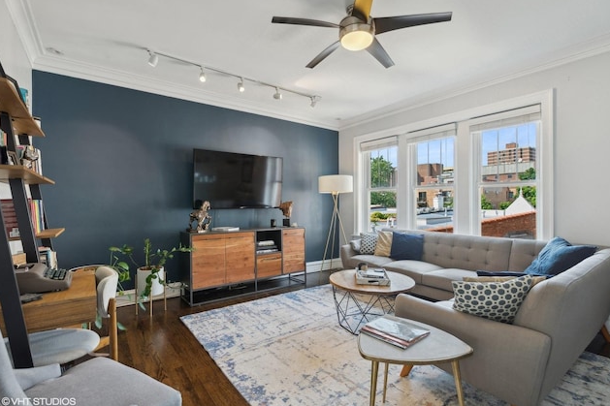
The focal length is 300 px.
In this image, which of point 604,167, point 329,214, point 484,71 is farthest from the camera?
point 329,214

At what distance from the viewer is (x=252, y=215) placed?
15.1 feet

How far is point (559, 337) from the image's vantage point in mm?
1553

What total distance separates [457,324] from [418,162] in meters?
3.25

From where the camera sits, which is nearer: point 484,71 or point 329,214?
point 484,71

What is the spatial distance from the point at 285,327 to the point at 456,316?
65.5 inches

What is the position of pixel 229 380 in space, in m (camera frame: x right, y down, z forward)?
(-0.52, 1.22, 2.06)

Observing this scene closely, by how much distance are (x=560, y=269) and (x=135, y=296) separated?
4153mm

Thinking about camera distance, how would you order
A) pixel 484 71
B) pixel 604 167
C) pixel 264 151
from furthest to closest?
pixel 264 151 → pixel 484 71 → pixel 604 167

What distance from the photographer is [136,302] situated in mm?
3216

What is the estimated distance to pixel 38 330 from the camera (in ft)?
4.43

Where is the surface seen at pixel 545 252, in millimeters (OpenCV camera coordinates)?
(2213, 454, 2729)

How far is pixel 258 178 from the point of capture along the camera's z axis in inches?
173

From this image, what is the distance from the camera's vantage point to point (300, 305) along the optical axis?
3493 mm

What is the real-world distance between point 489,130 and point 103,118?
4642 millimetres

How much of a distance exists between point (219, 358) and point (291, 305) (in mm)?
1259

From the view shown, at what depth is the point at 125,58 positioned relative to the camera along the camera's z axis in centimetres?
317

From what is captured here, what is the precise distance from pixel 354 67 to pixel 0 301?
11.2 feet

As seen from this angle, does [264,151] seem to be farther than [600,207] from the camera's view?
Yes

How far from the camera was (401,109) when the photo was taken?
460 cm

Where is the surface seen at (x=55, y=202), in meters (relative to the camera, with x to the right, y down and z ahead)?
(-2.64, -0.01, 3.17)

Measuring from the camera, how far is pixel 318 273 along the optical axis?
16.9 ft

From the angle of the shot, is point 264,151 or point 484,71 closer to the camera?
point 484,71
